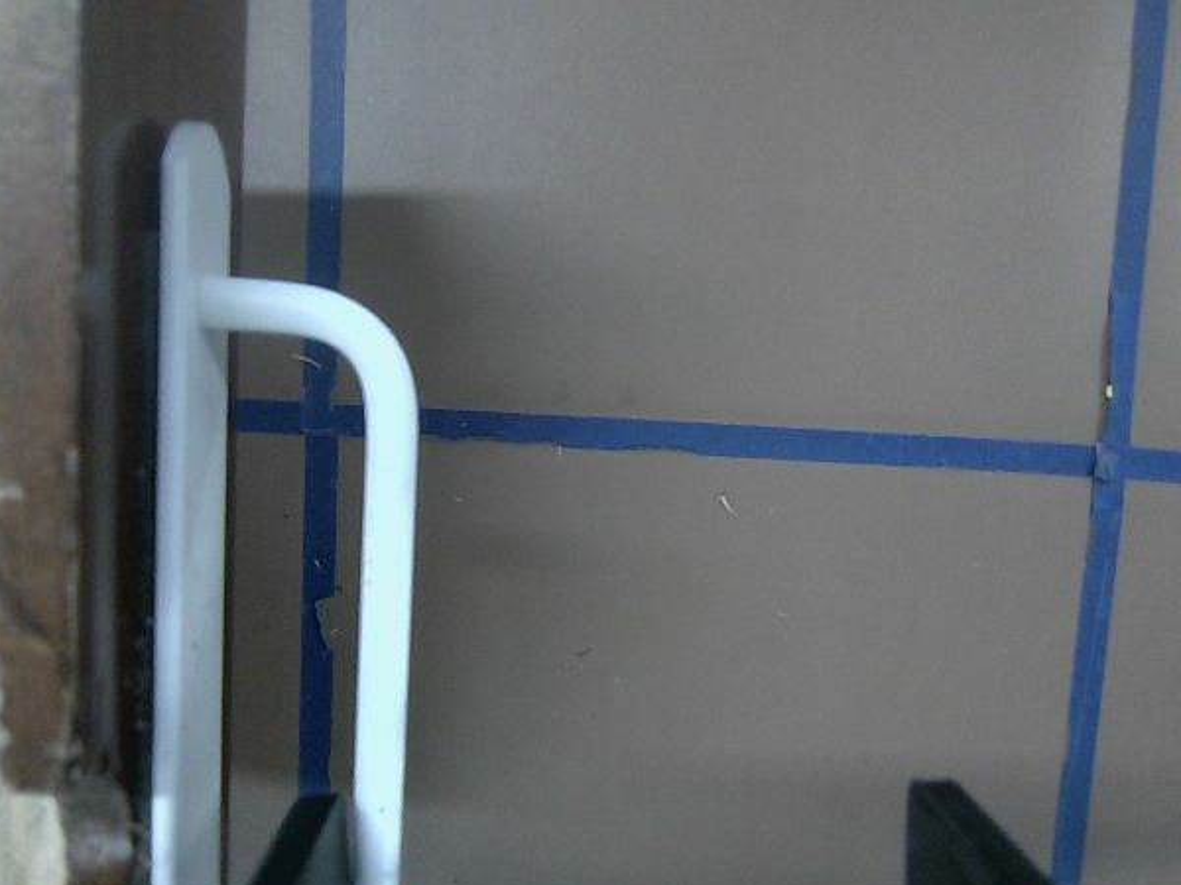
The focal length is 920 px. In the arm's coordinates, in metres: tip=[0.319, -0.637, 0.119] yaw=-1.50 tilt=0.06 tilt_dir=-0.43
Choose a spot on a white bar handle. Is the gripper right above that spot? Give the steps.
White bar handle: pixel (207, 303)
Spot straight below the gripper: (588, 643)
Offset right in the picture: about -0.059 m
Offset up in the picture: about 0.084 m
Picture right, in the arm's axes = (cos(yaw), sin(yaw)) = (cos(-1.50), sin(-1.50)) = (0.071, -0.997)
Picture up, in the arm's axes = (-sin(yaw), cos(yaw)) = (0.997, 0.071)
Move = offset right * picture right + offset up * picture up = -0.059 * (0.071, -0.997) + 0.084 * (0.997, 0.071) = (0.080, 0.065) m
New position = tip + move = (0.319, -0.637) + (0.080, 0.065) = (0.399, -0.572) m
Length of the move = sqrt(0.080^2 + 0.065^2) = 0.103 m
Lined up (within 0.02 m)? 0.103 >= 0.02, so no
